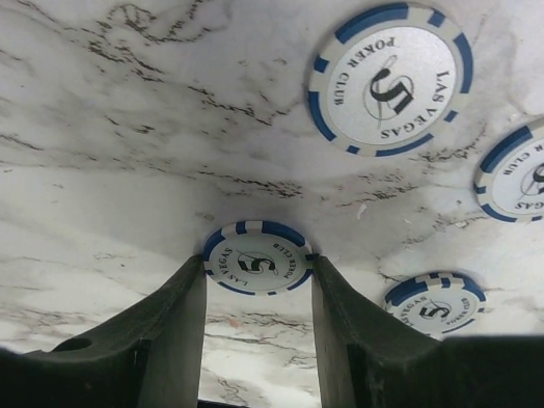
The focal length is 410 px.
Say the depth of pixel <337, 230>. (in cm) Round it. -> around 14 cm
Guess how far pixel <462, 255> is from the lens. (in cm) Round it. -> around 15 cm
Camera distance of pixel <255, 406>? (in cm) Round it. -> around 25 cm
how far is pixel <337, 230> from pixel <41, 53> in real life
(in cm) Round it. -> around 10 cm
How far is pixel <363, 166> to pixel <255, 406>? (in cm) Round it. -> around 19 cm
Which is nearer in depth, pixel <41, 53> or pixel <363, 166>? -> pixel <41, 53>
